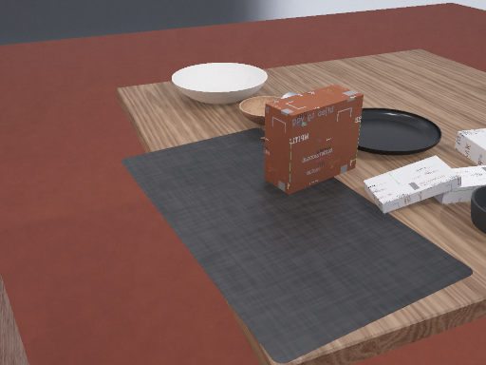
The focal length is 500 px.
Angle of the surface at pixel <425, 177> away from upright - 74°
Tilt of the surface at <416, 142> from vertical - 90°
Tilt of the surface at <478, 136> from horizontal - 0°
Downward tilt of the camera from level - 29°
